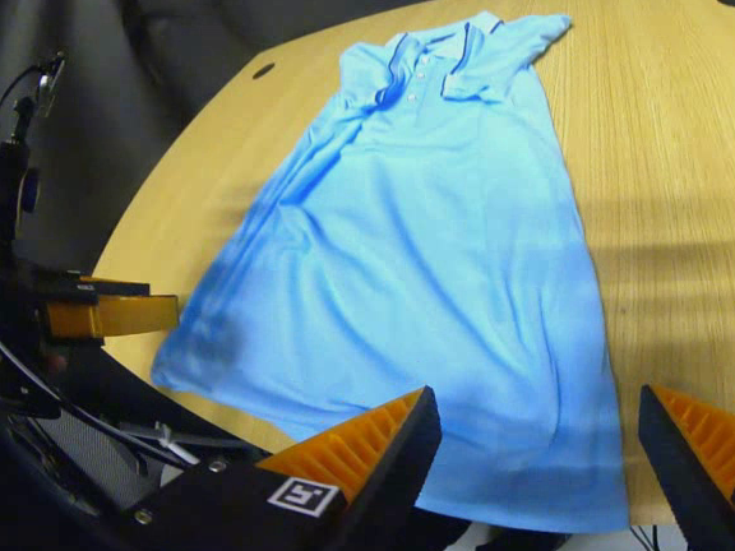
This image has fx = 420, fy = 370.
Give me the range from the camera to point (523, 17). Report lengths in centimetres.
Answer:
About 37.6cm.
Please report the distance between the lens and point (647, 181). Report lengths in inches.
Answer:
About 8.4in.
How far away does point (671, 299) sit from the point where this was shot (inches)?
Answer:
About 6.9in.
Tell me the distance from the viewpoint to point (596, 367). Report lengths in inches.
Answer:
About 7.0in.
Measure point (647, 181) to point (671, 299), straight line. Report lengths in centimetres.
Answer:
About 9.8cm.
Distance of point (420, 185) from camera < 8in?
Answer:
No.
